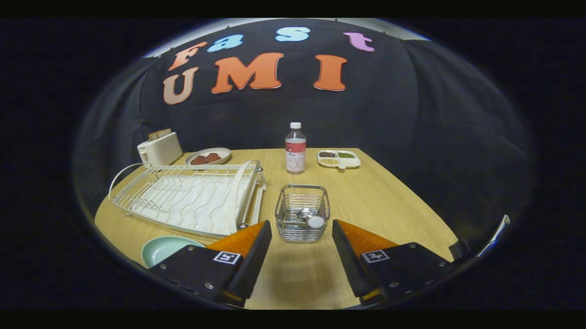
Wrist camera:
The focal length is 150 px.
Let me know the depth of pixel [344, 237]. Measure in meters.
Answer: 0.103 meters from the camera.
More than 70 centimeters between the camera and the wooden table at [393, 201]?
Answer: no
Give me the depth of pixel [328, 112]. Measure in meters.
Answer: Roughly 0.637 meters.
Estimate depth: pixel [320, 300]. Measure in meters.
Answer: Somewhere near 0.125 meters.
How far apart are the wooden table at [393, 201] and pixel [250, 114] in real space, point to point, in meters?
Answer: That's roughly 0.629 meters.
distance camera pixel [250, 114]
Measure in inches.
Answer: Depth: 24.4 inches.
